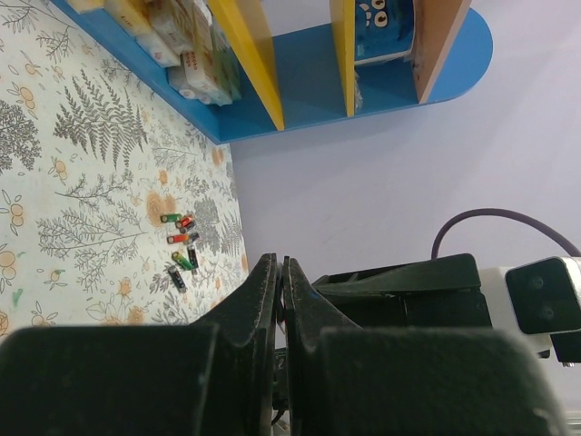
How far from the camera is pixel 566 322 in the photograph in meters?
0.198

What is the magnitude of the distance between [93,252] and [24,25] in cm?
19.6

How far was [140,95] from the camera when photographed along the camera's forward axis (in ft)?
1.478

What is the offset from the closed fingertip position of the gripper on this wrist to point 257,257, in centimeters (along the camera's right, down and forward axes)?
(-6.2, 7.0, 71.5)

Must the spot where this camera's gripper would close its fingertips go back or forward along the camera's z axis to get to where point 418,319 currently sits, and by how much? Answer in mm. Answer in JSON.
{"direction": "forward", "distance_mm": 76}

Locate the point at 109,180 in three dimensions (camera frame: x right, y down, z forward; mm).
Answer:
(-180, -42, 366)

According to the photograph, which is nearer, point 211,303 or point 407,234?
point 211,303

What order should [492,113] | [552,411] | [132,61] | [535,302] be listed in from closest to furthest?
1. [552,411]
2. [535,302]
3. [132,61]
4. [492,113]

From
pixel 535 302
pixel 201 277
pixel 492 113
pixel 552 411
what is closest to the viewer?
pixel 552 411

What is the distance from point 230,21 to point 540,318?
1.277 feet

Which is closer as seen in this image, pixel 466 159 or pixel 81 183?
pixel 81 183

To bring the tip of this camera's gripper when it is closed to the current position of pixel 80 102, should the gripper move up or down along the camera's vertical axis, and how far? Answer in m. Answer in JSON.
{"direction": "up", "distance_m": 0.132}

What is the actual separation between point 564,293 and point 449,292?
60 mm

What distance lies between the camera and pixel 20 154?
26.5 cm

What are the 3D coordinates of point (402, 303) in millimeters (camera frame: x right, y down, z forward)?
(76, 53, 227)

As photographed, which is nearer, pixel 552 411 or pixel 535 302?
pixel 552 411

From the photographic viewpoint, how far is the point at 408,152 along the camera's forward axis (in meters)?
0.798

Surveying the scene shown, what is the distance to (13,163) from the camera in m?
0.257

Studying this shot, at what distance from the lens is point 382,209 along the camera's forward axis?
0.812m

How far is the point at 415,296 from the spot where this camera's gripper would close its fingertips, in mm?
117

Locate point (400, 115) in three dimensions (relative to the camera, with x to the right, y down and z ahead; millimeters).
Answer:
(264, -238, 799)

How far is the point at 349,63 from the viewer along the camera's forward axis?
0.489m

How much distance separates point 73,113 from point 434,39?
0.465 m

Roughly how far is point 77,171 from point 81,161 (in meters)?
0.013

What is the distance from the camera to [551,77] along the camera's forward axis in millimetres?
740

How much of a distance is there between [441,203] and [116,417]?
845mm

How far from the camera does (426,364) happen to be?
0.032m
